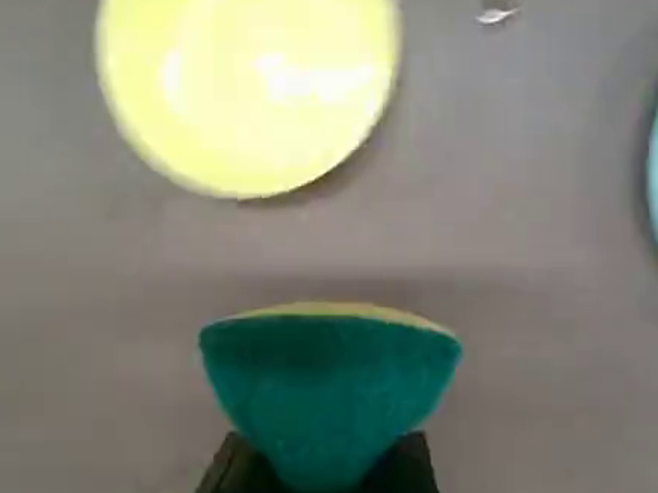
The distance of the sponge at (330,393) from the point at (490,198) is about 7.1 inches.
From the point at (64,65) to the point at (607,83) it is 10.2 inches.
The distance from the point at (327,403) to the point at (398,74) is 7.7 inches.
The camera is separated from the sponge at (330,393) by 4.9 inches.
